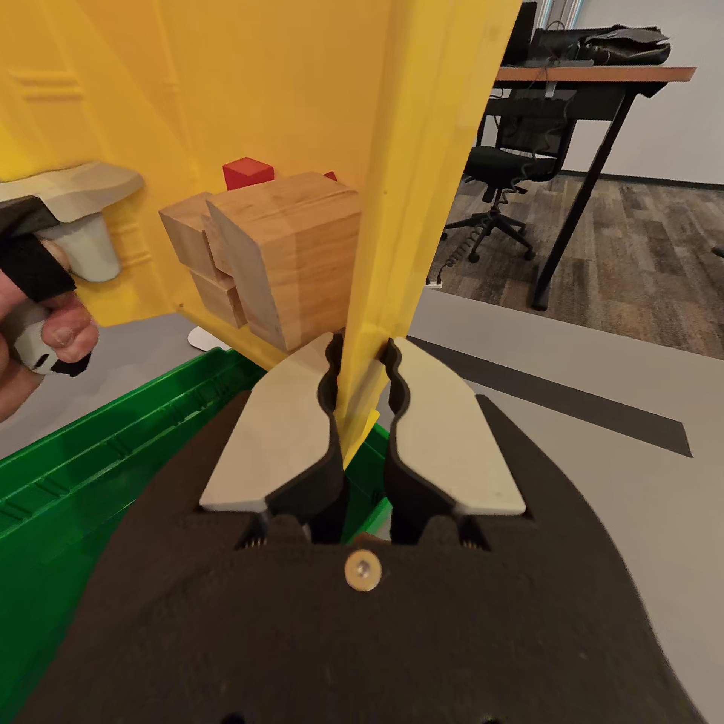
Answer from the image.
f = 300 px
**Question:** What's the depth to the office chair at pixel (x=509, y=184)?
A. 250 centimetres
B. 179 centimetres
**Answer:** B.

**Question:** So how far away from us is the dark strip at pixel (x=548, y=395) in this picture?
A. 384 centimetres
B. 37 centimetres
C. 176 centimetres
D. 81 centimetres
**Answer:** B.

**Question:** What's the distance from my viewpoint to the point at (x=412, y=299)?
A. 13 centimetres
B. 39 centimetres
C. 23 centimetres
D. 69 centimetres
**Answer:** A.

